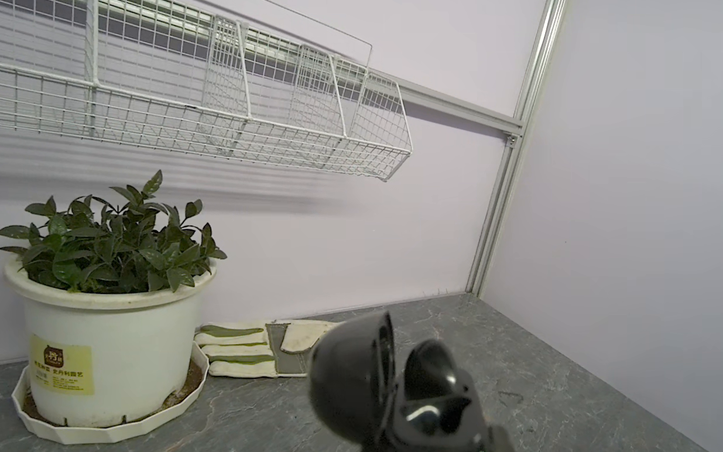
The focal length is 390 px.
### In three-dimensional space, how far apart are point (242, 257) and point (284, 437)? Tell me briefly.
About 27.2 cm.

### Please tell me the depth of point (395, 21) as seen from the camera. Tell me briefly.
Estimated at 63.1 cm.

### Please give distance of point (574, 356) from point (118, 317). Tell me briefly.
Straight line: 78.3 cm.

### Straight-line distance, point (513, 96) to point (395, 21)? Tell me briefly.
approx 36.1 cm

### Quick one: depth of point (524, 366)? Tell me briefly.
Somewhere near 66.4 cm.

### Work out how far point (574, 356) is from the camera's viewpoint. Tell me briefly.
Roughly 76.9 cm from the viewpoint.

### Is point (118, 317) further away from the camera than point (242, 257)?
no

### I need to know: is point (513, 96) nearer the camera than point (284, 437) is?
no

